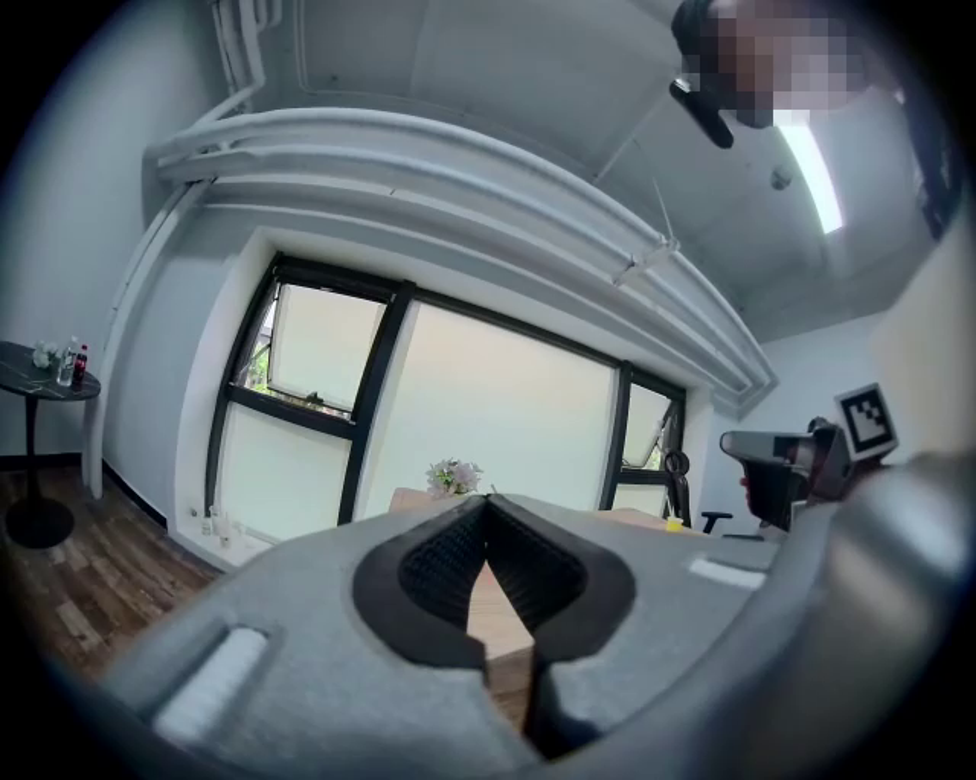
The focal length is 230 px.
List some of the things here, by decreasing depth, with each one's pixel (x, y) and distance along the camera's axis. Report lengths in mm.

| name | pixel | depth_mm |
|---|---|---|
| black office chair | [676, 465] | 1161 |
| flower bouquet | [449, 477] | 757 |

